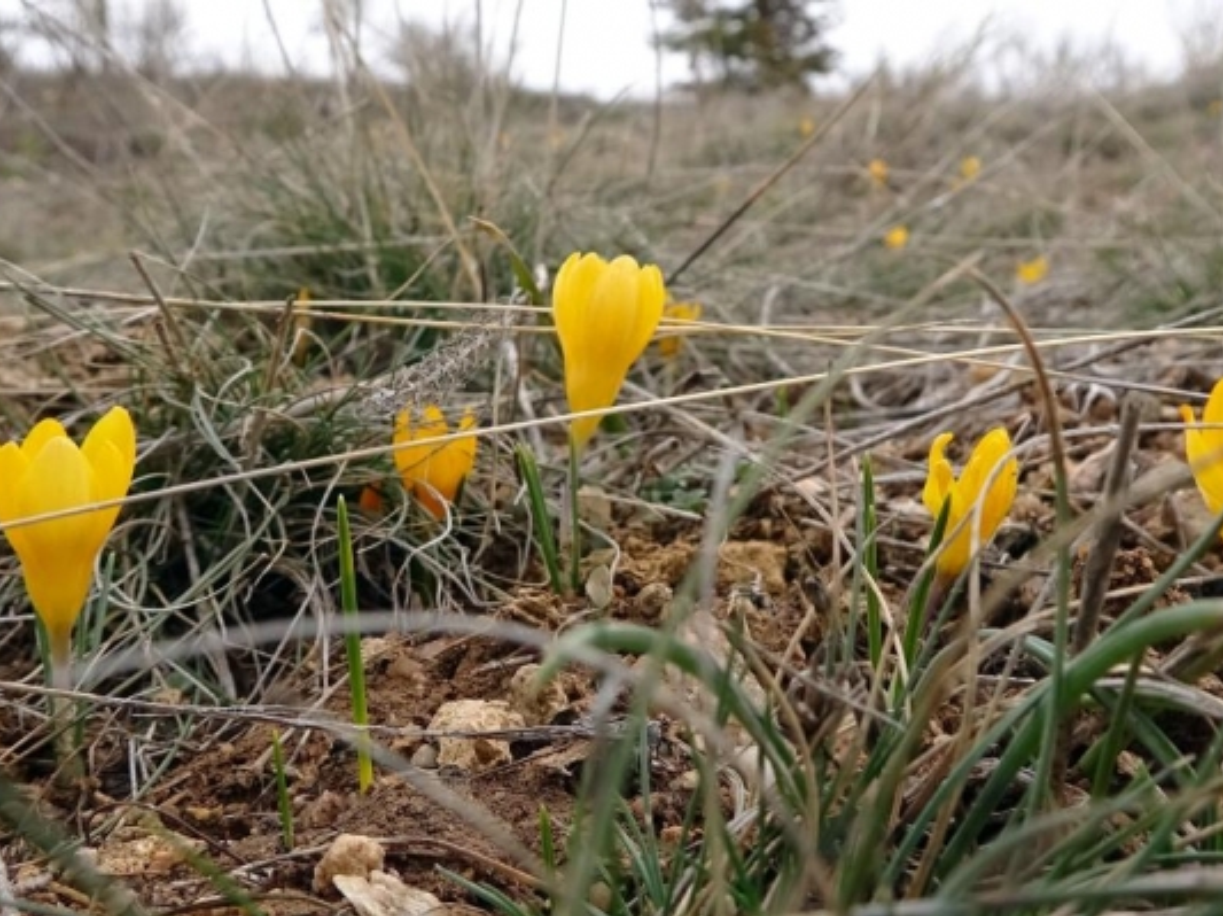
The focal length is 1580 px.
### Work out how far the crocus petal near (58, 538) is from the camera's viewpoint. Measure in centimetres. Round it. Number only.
23

